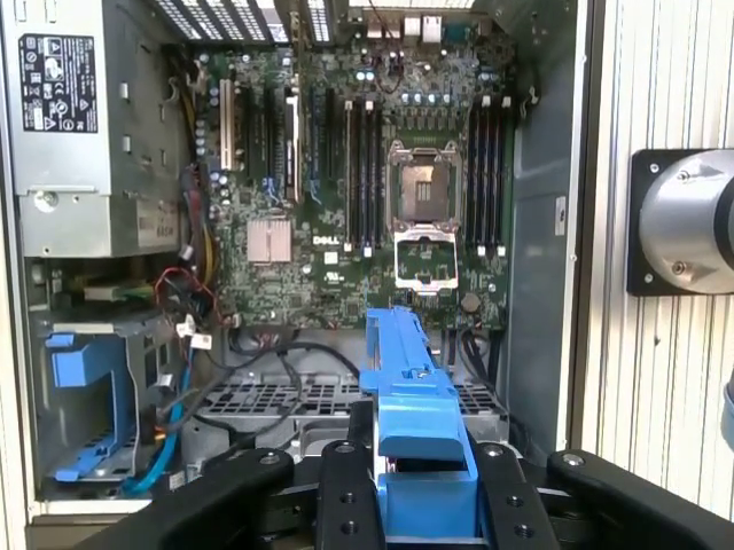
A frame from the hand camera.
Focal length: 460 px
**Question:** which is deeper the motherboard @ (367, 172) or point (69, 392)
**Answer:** The motherboard @ (367, 172) is deeper.

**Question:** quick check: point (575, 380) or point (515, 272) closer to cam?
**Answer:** Point (575, 380) sits closer.

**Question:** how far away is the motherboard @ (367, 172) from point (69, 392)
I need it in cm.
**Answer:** roughly 33.7 cm

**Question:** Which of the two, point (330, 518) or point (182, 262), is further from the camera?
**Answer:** Point (182, 262) is the farther one.

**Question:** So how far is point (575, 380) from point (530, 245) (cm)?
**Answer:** My estimate is 13.7 cm.

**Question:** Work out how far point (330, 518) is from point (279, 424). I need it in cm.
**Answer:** 34.4 cm or so.

